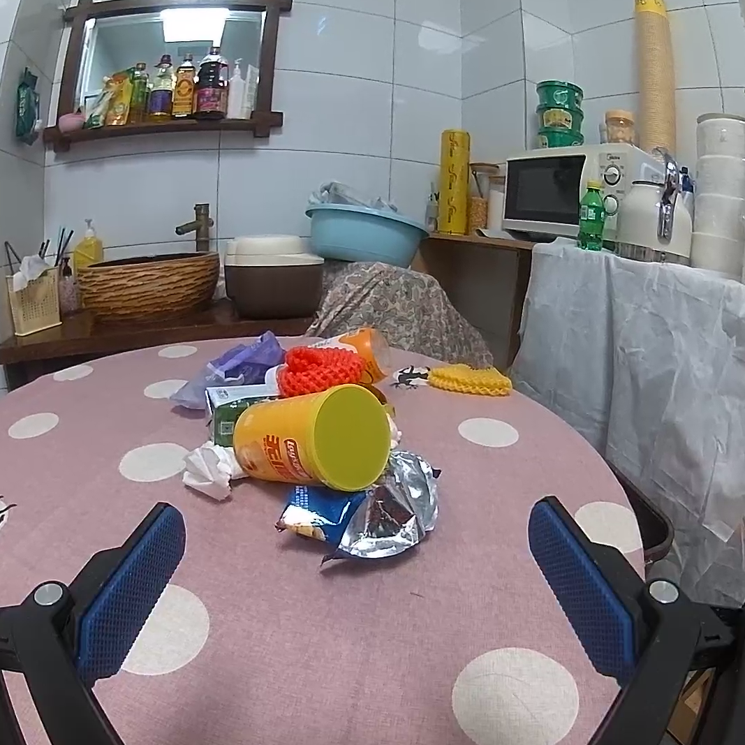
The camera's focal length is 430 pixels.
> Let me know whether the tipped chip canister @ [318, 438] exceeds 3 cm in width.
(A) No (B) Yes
(B)
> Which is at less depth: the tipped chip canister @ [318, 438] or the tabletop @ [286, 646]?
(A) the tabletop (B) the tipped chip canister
(A)
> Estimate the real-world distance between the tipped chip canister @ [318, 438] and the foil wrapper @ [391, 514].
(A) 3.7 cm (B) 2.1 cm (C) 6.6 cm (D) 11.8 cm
(C)
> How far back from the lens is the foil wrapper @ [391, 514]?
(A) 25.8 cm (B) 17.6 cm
(A)
